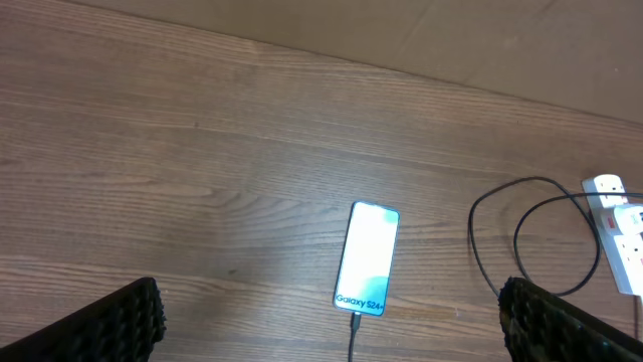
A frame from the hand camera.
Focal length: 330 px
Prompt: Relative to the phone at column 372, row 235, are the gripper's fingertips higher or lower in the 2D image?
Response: Lower.

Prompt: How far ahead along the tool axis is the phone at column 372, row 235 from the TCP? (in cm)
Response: About 33.7 centimeters.

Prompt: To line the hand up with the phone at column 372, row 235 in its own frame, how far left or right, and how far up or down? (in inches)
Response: Right 2.9 inches, down 8.6 inches.

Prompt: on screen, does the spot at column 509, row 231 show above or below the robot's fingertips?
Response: Above.

